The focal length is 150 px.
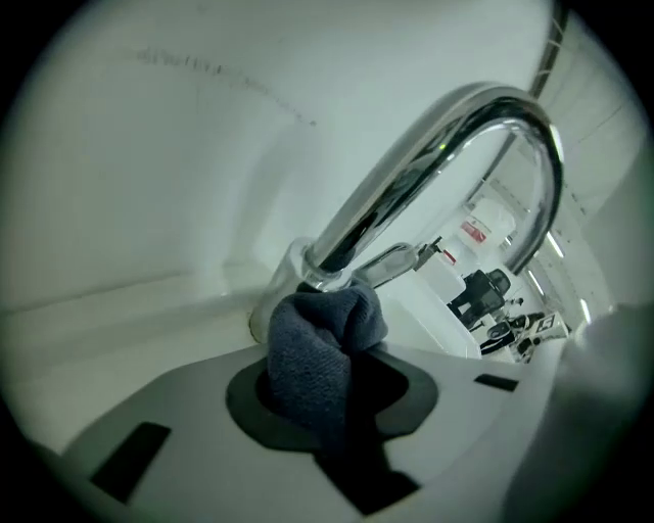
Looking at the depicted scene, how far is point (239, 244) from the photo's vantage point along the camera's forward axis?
0.131m

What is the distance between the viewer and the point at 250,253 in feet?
0.485

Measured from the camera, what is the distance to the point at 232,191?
95 millimetres

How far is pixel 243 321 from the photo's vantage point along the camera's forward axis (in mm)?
147

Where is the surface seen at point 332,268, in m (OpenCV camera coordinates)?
(0.003, 0.005, 0.089)

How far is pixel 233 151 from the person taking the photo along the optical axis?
76 mm

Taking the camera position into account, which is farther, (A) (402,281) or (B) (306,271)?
(A) (402,281)

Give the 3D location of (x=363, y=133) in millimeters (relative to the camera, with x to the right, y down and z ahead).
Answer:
(31, -109, 110)

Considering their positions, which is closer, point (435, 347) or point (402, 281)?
point (435, 347)

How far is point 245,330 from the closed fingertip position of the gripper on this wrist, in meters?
0.101

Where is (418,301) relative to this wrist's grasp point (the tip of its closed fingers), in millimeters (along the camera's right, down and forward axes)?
(266, 75, 305)

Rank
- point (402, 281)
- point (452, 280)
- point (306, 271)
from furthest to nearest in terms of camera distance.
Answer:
point (452, 280) → point (402, 281) → point (306, 271)

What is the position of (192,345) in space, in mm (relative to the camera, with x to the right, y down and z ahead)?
(-125, 81, 105)

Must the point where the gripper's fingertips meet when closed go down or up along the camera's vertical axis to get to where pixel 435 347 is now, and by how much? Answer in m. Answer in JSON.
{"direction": "down", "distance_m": 0.172}

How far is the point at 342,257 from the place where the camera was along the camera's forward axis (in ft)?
0.275

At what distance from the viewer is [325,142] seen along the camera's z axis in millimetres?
102

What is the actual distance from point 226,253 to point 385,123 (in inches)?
7.56

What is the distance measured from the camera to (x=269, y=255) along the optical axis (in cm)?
16.6

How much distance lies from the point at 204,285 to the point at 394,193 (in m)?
0.169

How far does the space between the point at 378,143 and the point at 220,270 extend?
20.1 centimetres

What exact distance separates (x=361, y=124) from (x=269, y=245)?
142mm

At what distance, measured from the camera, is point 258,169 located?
9.4cm

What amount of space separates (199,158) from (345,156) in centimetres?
11.3

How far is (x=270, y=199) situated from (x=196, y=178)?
57 mm

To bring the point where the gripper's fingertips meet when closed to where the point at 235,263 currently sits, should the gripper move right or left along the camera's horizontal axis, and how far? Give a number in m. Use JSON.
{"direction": "left", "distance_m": 0.101}

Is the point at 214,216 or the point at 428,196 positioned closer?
the point at 214,216

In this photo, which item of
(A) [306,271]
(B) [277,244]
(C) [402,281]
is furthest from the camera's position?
(C) [402,281]
